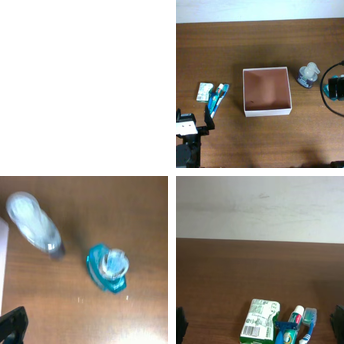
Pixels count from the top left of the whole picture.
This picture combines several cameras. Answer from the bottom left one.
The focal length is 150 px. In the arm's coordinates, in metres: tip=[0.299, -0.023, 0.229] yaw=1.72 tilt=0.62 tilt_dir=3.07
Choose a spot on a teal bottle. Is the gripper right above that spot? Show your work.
Teal bottle: pixel (108, 267)
Where the gripper would land: (82, 295)
Error right in the image ≈ 0.019 m
Error up in the image ≈ 0.039 m
Image right, in the arm's axes = (cos(yaw), sin(yaw)) = (cos(1.72), sin(1.72)) = (-0.149, 0.989)
Image up, in the arm's axes = (-sin(yaw), cos(yaw)) = (-0.989, -0.149)
Move = error right × image right + error up × image up = 0.019 × (-0.149, 0.989) + 0.039 × (-0.989, -0.149) = (-0.041, 0.013) m
Goal = tip + move = (0.299, -0.023) + (-0.041, 0.013) = (0.258, -0.010) m
Length of the move = √((-0.041)² + 0.013²) = 0.043 m
Lined up (within 0.02 m)? 0.043 ≥ 0.02, so no
